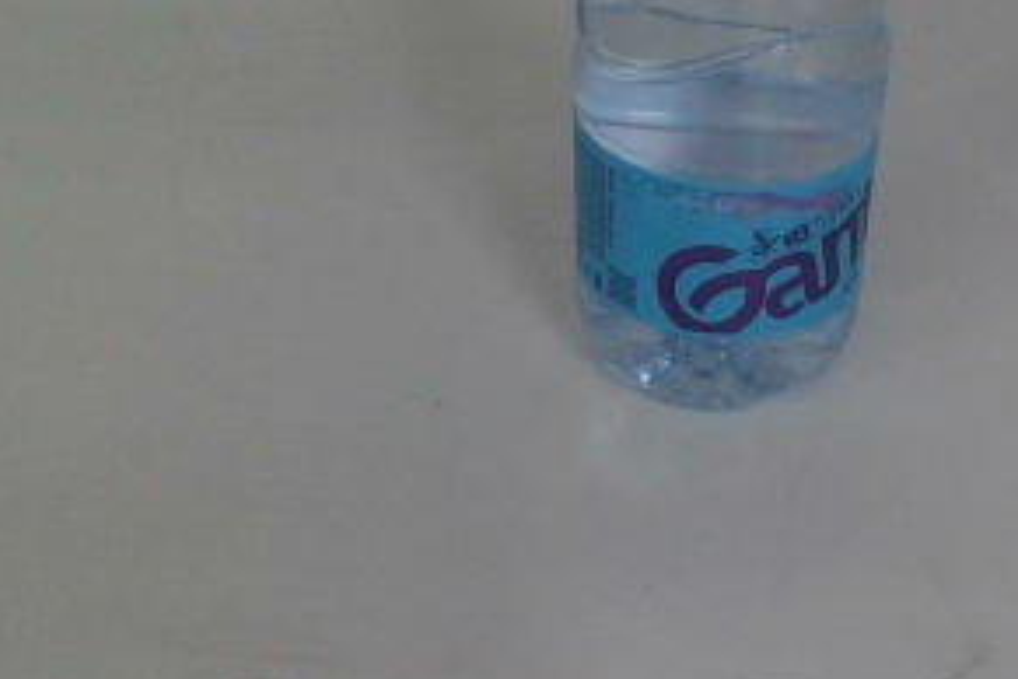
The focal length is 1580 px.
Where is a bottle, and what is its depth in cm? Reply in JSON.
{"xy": [729, 78], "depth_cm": 30.5}
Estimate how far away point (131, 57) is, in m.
0.48
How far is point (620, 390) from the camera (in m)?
0.36
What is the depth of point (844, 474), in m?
0.34
